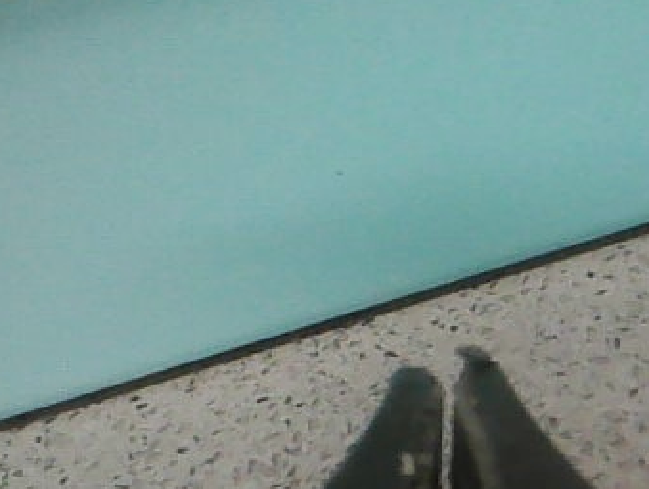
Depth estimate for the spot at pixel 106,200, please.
about 17.4cm
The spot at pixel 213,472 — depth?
about 18.4cm
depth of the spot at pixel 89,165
about 16.9cm
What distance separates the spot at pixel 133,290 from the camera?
about 18.8cm
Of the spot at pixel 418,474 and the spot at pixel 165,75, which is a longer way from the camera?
the spot at pixel 165,75
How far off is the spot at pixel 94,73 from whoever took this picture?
about 15.9cm
